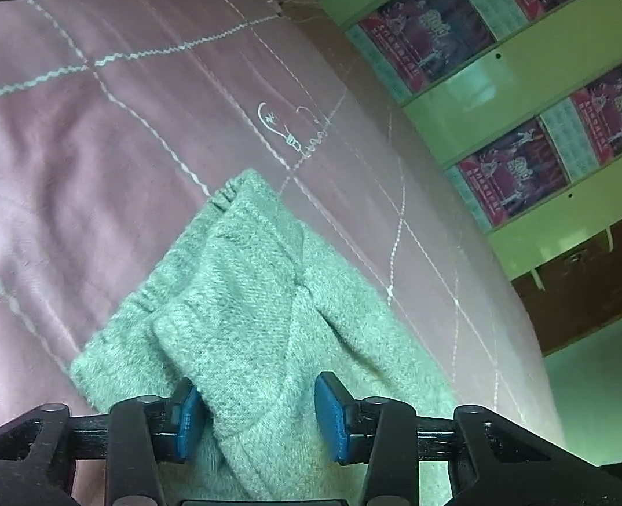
Point (x=443, y=157) sits 1914 mm from the camera.
Of point (x=609, y=222) and point (x=83, y=101), the more remote from the camera is point (x=609, y=222).
From the viewpoint of this photo, point (x=41, y=89) is 177 mm away.
